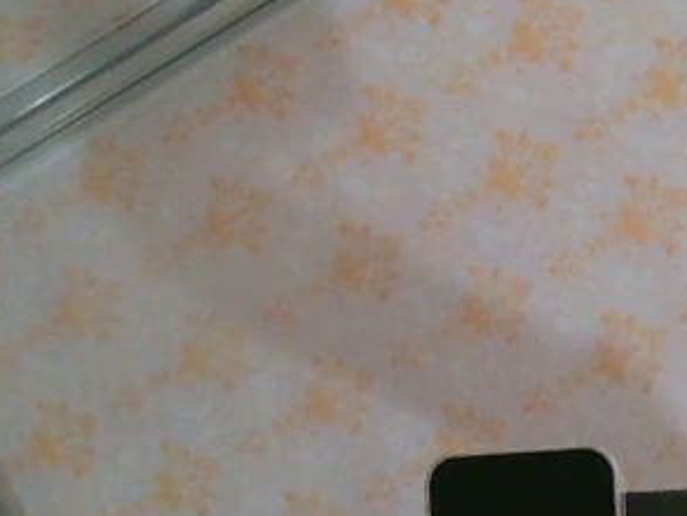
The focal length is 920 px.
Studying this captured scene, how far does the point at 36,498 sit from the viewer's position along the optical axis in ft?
2.212

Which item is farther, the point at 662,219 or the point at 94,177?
the point at 94,177

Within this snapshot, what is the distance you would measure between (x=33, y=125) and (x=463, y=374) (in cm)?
33.6

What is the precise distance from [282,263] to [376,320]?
0.249 feet

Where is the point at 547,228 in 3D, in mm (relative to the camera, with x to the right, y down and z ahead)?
(137, -20, 613)

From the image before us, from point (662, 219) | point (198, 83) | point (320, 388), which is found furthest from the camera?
point (198, 83)

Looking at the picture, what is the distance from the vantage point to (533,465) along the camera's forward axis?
19.2cm

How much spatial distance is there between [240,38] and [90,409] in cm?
27.8

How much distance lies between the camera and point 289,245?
2.140 ft

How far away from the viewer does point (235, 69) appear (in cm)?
67.3

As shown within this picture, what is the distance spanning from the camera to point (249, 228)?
660 mm

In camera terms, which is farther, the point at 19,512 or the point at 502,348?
the point at 19,512

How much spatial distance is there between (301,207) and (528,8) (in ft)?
0.670

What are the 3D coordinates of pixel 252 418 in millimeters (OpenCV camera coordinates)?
(-62, 112, 645)

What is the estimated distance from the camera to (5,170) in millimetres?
692

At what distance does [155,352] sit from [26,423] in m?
0.107

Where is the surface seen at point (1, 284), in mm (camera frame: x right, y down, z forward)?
(-239, 22, 697)

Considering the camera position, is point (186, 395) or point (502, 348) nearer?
point (502, 348)

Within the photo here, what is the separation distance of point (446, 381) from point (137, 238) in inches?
9.40

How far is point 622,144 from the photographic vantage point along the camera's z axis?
608 mm

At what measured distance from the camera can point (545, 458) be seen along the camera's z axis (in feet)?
0.630

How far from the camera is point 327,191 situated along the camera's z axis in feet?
2.133

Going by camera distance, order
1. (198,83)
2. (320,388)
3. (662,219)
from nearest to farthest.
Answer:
(662,219), (320,388), (198,83)
